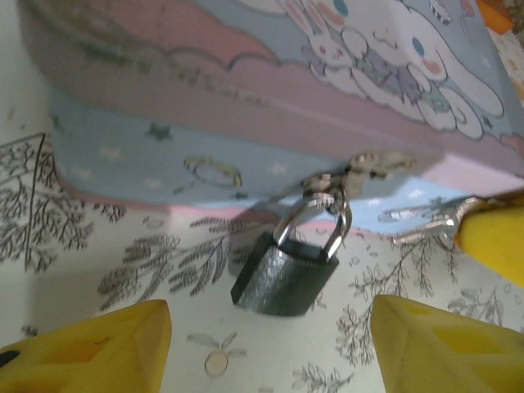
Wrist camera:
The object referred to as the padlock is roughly 49 millimeters long.
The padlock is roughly 30 millimeters across.
